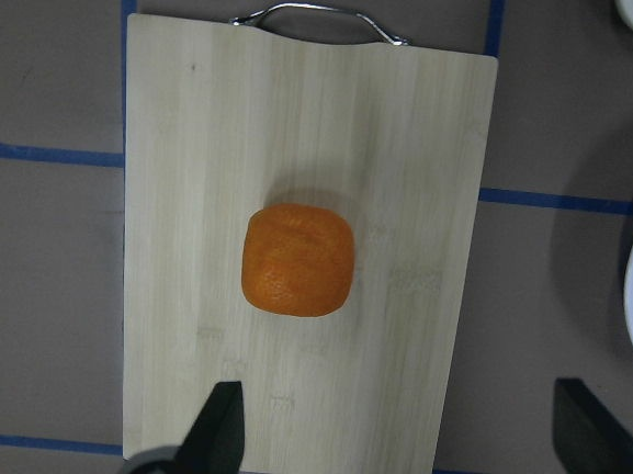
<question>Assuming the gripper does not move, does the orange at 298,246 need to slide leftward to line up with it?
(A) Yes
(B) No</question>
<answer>B</answer>
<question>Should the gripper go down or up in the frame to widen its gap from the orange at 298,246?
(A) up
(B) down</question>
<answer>B</answer>
